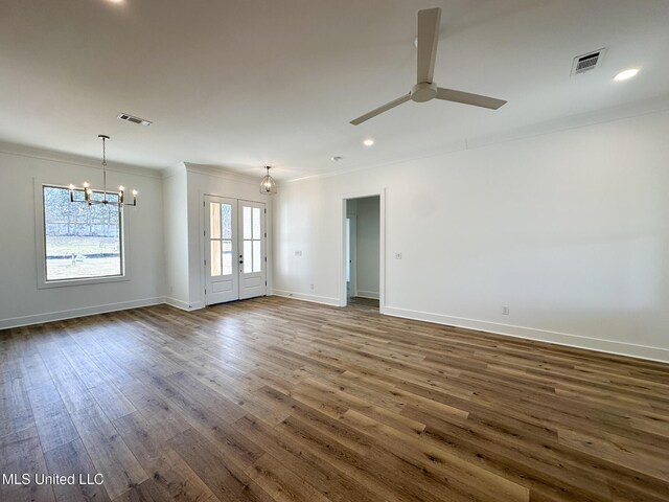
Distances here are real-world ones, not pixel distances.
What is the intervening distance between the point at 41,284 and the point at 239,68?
523 cm

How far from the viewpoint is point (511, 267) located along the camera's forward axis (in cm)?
397

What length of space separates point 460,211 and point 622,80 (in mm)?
2142

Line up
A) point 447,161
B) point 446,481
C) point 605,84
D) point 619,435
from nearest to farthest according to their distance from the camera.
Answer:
point 446,481, point 619,435, point 605,84, point 447,161

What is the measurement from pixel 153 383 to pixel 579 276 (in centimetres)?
514

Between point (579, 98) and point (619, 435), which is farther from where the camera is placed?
point (579, 98)

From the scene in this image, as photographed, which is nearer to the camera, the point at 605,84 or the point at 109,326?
the point at 605,84

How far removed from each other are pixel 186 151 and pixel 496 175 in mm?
4996

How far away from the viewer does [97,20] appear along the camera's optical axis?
1.85 m

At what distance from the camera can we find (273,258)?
7125mm

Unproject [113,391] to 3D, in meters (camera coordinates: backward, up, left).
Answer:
(-2.56, -1.32, 2.08)

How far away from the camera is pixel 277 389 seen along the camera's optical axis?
2.58 meters

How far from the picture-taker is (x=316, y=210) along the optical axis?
243 inches

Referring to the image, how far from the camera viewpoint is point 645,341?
3195 mm

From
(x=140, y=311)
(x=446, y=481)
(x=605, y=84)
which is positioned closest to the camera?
(x=446, y=481)

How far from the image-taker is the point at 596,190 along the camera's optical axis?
343 cm

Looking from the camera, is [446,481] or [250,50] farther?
[250,50]

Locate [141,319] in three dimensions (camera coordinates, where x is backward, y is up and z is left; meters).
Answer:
(-4.90, -1.23, 3.47)

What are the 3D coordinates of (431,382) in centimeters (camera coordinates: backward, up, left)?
(-270, -130, -96)

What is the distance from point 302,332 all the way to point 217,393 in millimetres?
1773

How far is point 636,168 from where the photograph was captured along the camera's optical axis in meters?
3.22

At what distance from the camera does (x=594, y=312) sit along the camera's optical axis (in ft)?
11.3

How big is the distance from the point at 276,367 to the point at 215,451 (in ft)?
3.94
